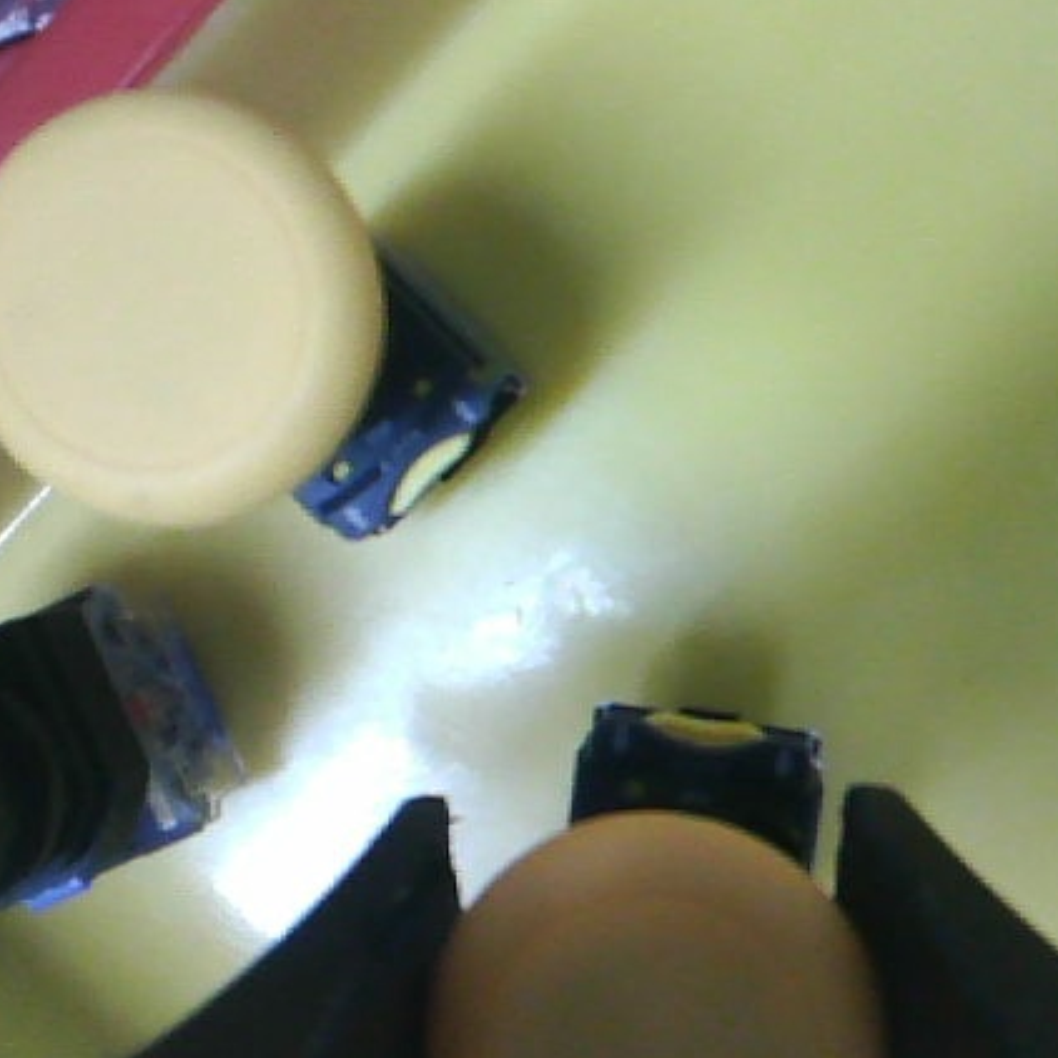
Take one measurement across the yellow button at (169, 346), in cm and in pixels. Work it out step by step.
Actual size: about 3.8 cm
Edges: (169, 94), (169, 522)
Apparent size = 522 - 94 = 428 px
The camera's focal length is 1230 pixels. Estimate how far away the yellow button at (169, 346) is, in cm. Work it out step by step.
Distance = focal length * actual size / apparent size = 1230 * 3.8 / 428 = 10.9 cm
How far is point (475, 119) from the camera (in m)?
0.184
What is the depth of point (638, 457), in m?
0.185
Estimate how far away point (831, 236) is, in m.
0.181
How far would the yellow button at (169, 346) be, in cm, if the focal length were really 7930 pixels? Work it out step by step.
Distance = focal length * actual size / apparent size = 7930 * 3.8 / 428 = 70.4 cm
